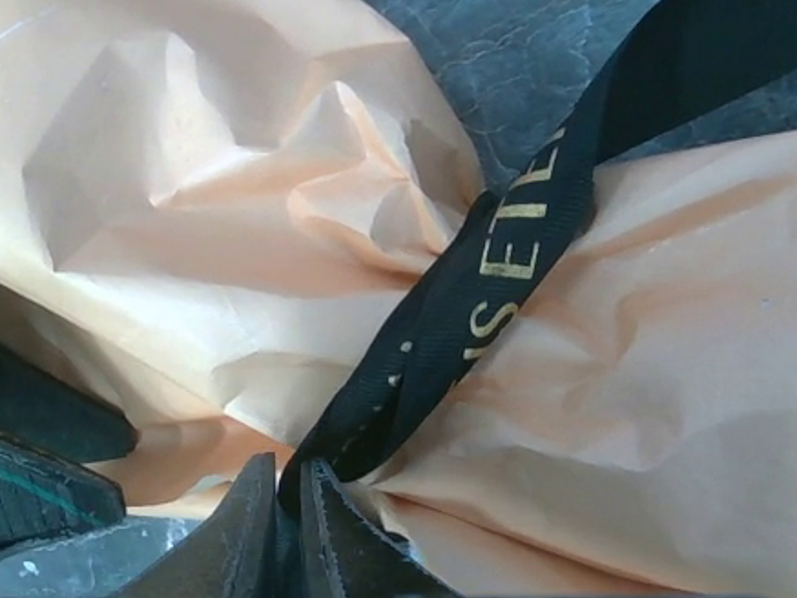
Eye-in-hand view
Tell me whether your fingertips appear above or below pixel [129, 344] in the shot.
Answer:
below
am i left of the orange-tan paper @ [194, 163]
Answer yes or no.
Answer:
no
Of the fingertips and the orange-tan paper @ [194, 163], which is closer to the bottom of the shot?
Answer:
the fingertips
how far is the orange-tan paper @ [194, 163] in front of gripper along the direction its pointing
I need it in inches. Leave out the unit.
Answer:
1.8
